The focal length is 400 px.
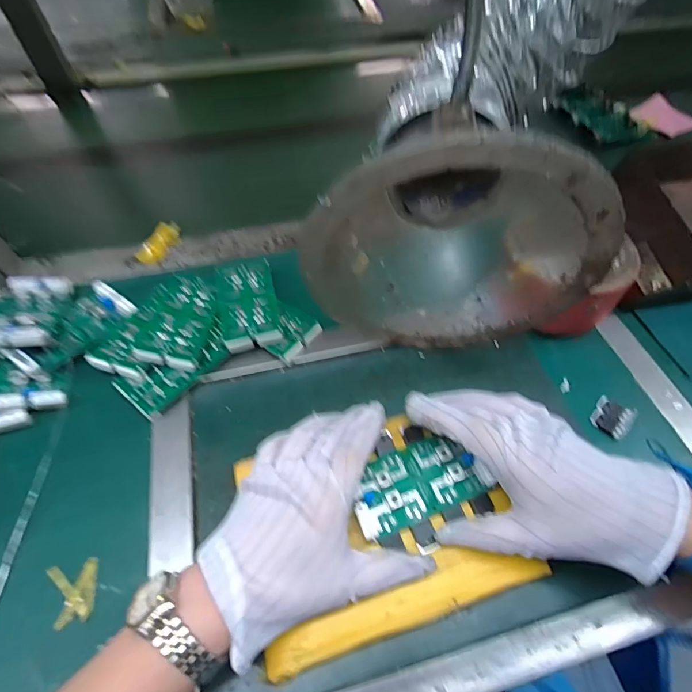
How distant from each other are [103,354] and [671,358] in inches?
20.82

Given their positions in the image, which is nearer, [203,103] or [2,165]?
[2,165]

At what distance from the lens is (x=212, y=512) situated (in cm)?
30.8

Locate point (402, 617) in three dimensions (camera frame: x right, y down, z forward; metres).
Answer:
(0.037, 0.178, 0.260)

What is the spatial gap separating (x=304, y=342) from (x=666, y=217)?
0.38m

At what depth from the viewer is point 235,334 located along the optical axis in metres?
0.37

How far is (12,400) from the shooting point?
13.41 inches

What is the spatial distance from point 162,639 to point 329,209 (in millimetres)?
258

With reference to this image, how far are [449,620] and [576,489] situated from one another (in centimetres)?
12.3

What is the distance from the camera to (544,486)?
0.832 ft

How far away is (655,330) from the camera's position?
40.3 centimetres

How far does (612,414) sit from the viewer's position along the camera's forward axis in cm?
35.0

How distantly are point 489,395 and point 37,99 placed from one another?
84.7 centimetres

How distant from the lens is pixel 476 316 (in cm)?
36.7

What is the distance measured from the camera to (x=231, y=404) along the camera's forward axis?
36.1cm

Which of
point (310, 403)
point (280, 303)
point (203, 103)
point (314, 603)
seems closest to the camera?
point (314, 603)

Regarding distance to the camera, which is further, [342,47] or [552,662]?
[342,47]

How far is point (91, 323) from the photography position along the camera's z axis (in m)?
0.40

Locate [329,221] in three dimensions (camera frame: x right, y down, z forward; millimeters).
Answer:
(-11, -80, 262)

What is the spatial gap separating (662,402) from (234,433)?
0.38 metres

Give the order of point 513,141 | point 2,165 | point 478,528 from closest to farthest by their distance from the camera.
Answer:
point 513,141 → point 478,528 → point 2,165

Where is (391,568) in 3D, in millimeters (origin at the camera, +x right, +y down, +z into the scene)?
(29, 140, 251)

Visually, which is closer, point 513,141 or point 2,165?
point 513,141
